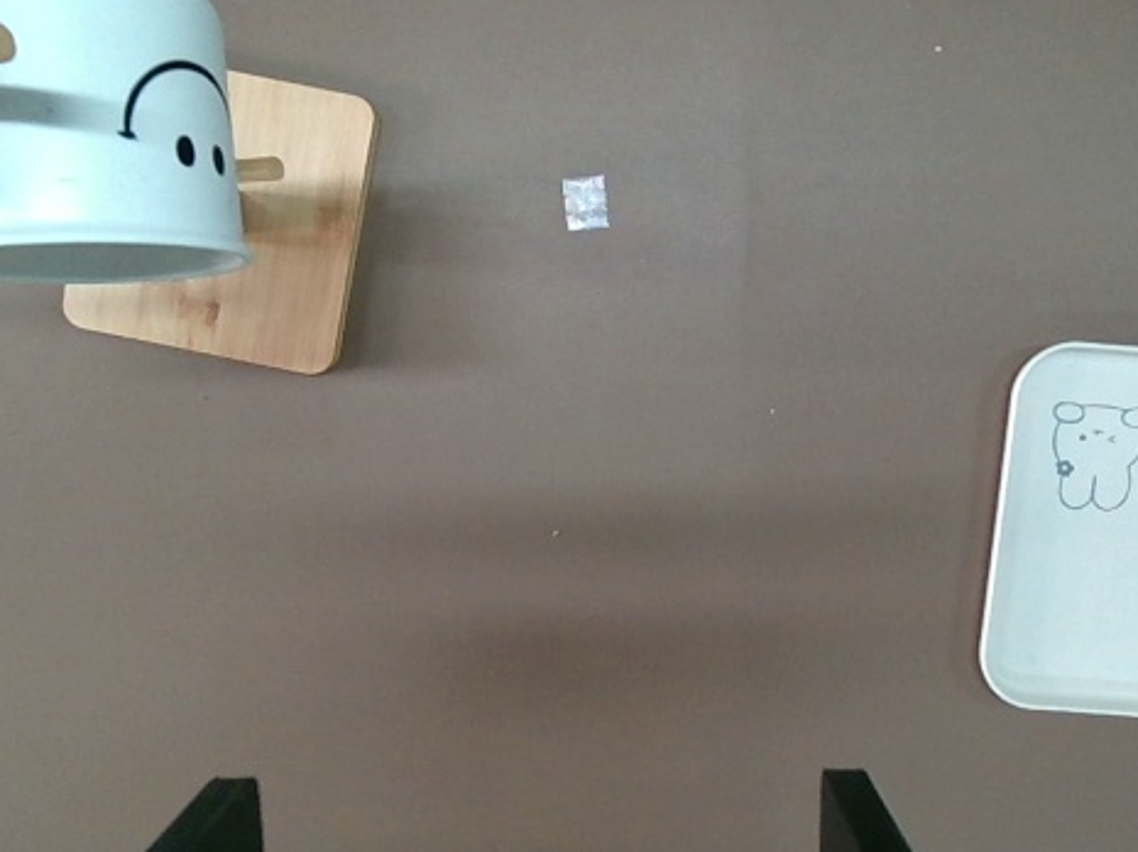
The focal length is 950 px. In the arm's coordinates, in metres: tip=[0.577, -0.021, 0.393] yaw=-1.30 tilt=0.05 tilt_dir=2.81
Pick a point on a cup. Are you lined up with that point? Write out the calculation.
Cup: at (69, 106)
Spot straight below the gripper: (610, 453)
Error right in the image ≈ -0.143 m
Error up in the image ≈ 0.144 m
Image right, in the arm's axes = (cos(yaw), sin(yaw)) = (cos(-1.30), sin(-1.30)) = (0.267, -0.964)
Image up, in the arm's axes = (-sin(yaw), cos(yaw)) = (0.964, 0.267)
Move = error right × image right + error up × image up = -0.143 × (0.267, -0.964) + 0.144 × (0.964, 0.267) = (0.101, 0.176) m
Goal = tip + move = (0.577, -0.021) + (0.101, 0.176) = (0.678, 0.155) m
Distance to move = √(0.101² + 0.176²) = 0.203 m
Lined up (within 0.02 m)? 0.203 ≥ 0.02, so no
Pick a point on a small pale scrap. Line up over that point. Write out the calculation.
Small pale scrap: at (586, 201)
Spot straight below the gripper: (610, 453)
Error right in the image ≈ -0.011 m
Error up in the image ≈ 0.146 m
Image right, in the arm's axes = (cos(yaw), sin(yaw)) = (cos(-1.30), sin(-1.30)) = (0.267, -0.964)
Image up, in the arm's axes = (-sin(yaw), cos(yaw)) = (0.964, 0.267)
Move = error right × image right + error up × image up = -0.011 × (0.267, -0.964) + 0.146 × (0.964, 0.267) = (0.138, 0.050) m
Goal = tip + move = (0.577, -0.021) + (0.138, 0.050) = (0.715, 0.029) m
Distance to move = √(0.138² + 0.050²) = 0.147 m
Lined up already (within 0.02 m)? 0.147 ≥ 0.02, so no
